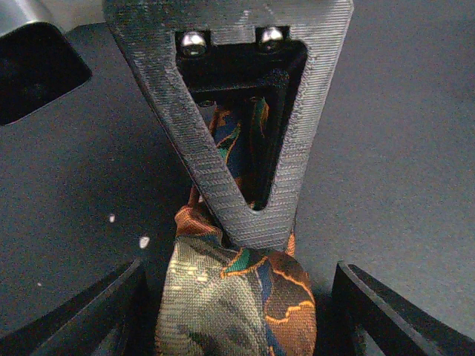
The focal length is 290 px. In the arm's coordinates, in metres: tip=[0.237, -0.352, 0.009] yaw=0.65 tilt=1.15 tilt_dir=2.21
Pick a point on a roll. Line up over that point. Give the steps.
Roll: pixel (237, 297)
Spot straight below the gripper: (239, 287)
Gap right in the image ≈ 0.000 m
Gap up in the image ≈ -0.015 m
Image right, in the arm's axes = (cos(yaw), sin(yaw)) = (cos(0.65), sin(0.65)) = (0.796, 0.605)
Image up, in the arm's axes = (-sin(yaw), cos(yaw)) = (-0.605, 0.796)
Move = gap right · image right + gap up · image up = 0.000 · (0.796, 0.605) + (-0.015) · (-0.605, 0.796) = (0.009, -0.012) m
Target = tip + move = (0.237, -0.352) + (0.009, -0.012) = (0.246, -0.364) m
Length of the move = √(0.009² + (-0.012)²) = 0.015 m
Lined up to begin with (within 0.02 m)? 0.015 < 0.02, so yes
